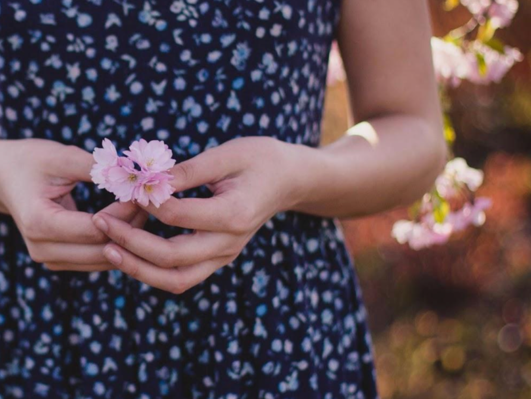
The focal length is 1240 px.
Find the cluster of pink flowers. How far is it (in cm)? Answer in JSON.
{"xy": [451, 219], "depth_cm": 102.7}
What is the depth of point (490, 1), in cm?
100.5
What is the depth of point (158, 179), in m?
0.731
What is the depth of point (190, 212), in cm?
74.4
